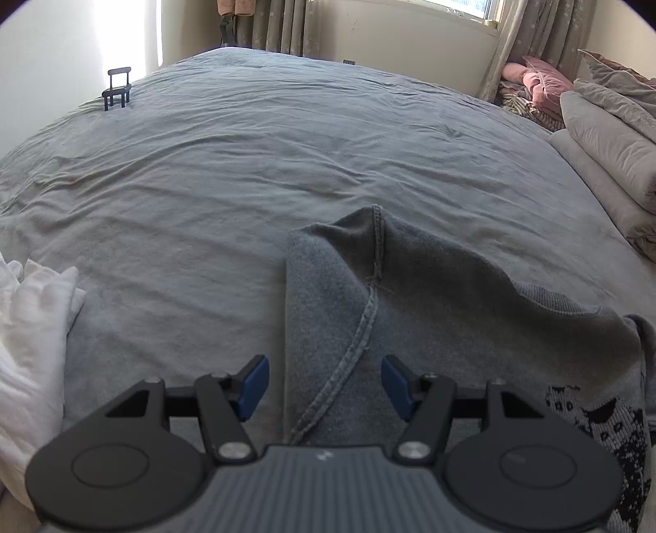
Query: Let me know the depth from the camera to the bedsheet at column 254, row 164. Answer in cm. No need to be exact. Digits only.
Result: 35
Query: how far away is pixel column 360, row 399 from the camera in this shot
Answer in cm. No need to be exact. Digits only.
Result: 16
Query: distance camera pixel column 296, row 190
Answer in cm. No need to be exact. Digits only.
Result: 32
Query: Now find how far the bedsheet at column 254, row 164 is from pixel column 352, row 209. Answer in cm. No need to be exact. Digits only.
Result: 14
